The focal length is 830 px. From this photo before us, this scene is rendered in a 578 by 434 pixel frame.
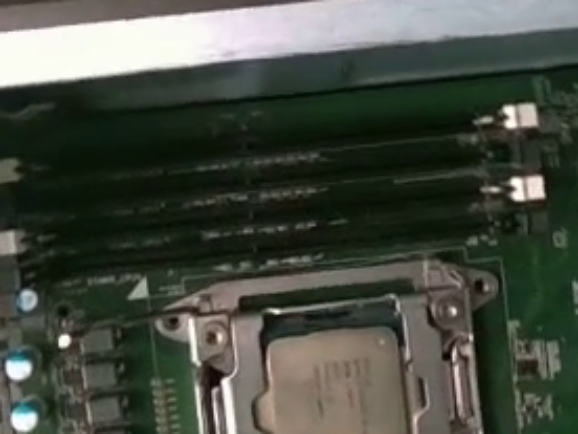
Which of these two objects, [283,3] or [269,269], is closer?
[283,3]

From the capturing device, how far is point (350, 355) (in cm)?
24.5

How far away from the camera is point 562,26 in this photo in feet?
0.329

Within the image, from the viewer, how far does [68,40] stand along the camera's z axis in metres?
0.100

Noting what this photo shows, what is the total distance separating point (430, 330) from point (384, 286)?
0.061ft

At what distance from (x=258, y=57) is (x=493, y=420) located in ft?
0.613

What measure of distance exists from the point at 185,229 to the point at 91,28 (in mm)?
152

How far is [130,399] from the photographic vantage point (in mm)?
253

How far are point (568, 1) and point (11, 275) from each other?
179 mm

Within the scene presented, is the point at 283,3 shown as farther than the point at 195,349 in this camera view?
No

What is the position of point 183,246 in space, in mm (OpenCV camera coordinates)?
(-32, 8, 250)

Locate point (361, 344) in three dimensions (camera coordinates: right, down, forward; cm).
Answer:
(2.1, 3.7, 24.5)

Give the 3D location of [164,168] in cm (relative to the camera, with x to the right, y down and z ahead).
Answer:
(-3.7, -1.5, 24.8)

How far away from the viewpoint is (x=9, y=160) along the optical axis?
0.761 ft

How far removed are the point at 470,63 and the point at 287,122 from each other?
5.6cm

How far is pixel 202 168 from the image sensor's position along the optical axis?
248 millimetres

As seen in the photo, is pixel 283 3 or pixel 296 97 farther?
pixel 296 97

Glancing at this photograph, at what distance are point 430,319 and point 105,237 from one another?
9.9 cm

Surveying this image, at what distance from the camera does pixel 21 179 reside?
239 mm

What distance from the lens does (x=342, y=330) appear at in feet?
0.802

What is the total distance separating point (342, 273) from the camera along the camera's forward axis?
250mm
